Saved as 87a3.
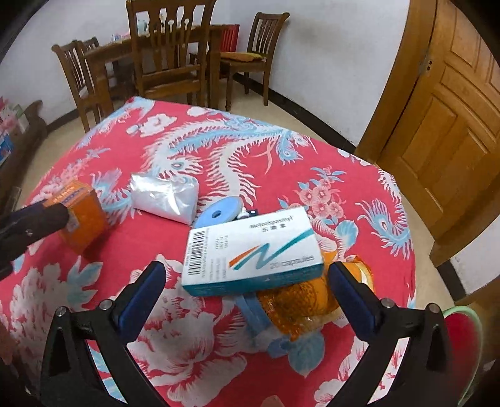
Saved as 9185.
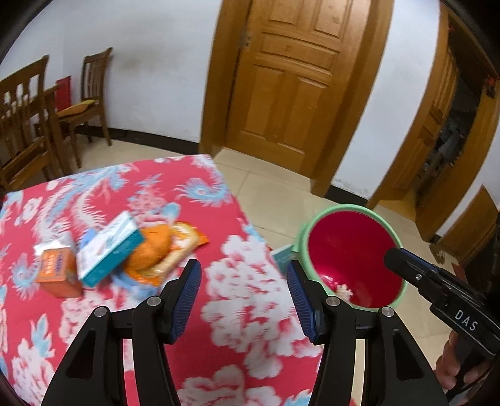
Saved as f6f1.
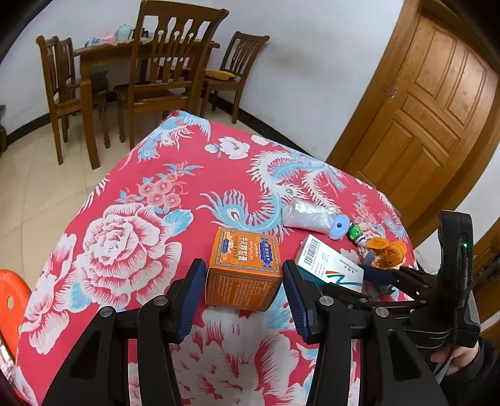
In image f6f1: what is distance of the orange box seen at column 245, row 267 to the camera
The camera is 114 mm from the orange box seen at column 245, row 267.
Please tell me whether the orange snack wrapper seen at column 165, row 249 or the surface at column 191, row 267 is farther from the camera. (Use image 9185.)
The more distant is the orange snack wrapper seen at column 165, row 249.
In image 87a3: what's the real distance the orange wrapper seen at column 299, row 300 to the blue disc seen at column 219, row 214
approx 104 mm
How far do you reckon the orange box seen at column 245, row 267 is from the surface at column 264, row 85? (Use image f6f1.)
My estimate is 1745 mm.
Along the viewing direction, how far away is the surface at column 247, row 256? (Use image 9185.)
Roughly 247 mm from the viewpoint.
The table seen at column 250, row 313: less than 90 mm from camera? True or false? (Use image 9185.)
False.
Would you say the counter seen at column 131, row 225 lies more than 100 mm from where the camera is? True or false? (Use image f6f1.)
True.
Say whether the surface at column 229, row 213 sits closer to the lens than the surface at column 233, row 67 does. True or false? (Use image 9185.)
True.
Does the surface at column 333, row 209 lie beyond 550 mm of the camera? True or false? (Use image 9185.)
False.
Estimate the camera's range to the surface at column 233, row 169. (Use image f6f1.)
286 mm or so.
